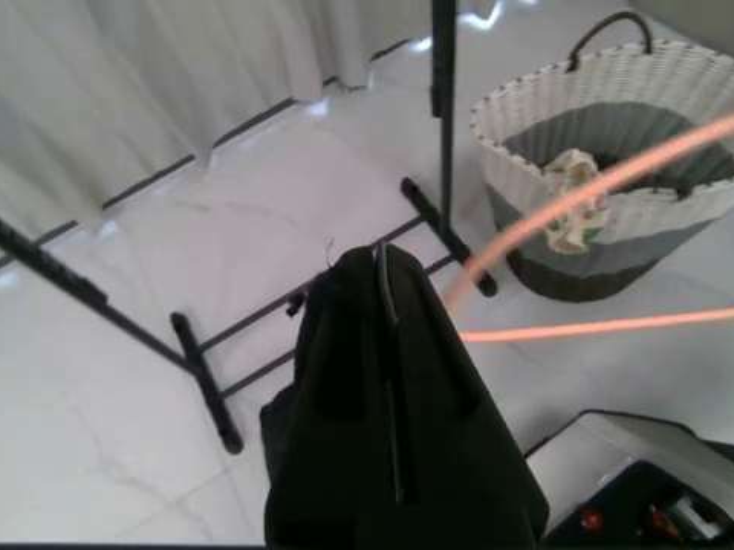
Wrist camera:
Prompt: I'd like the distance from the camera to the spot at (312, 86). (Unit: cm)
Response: 155 cm

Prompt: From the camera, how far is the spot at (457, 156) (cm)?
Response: 145 cm

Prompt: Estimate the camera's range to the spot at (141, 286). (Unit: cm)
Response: 137 cm

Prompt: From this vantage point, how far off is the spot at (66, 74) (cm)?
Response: 118 cm

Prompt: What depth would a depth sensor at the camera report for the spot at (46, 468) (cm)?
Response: 116 cm

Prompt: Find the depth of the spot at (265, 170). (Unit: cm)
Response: 151 cm

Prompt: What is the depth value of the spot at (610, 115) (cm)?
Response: 108 cm

